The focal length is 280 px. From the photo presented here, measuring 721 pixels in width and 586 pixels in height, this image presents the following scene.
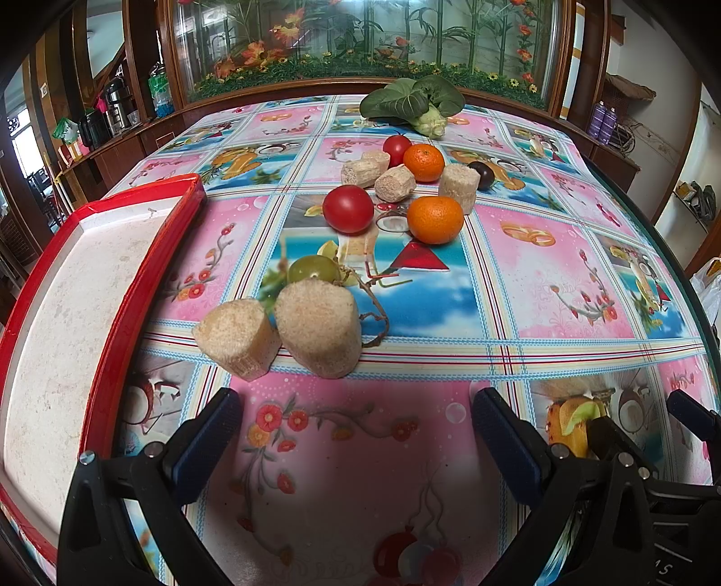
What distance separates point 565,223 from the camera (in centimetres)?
19.6

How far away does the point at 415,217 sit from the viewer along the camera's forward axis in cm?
14.9

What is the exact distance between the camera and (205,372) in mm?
118

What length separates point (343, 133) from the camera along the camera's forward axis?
0.993ft

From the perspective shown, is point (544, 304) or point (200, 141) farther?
point (200, 141)

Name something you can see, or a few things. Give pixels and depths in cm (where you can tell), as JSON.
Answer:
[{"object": "green grape", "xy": [313, 269], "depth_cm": 12.5}, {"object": "dark plum", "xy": [483, 174]}, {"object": "red tomato", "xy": [348, 208], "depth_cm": 15.6}, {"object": "leafy green vegetable", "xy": [416, 106], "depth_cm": 27.3}, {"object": "red-rimmed tray", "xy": [148, 279], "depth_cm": 12.7}]

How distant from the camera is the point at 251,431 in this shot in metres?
0.103

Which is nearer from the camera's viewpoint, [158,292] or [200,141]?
[158,292]

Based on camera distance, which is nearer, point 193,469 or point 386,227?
point 193,469

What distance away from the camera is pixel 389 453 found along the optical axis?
0.098 meters

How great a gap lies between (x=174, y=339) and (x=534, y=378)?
0.624ft

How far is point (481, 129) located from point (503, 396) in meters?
0.418

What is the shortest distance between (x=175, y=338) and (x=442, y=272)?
0.156 metres

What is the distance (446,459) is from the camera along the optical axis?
9.6cm

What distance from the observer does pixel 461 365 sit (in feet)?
0.397

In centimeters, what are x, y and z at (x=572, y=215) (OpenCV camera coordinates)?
(22.6, -9.9, 21.0)

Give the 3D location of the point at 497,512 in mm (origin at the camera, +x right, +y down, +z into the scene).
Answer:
(58, 82, 79)

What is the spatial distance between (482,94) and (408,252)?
1.186m
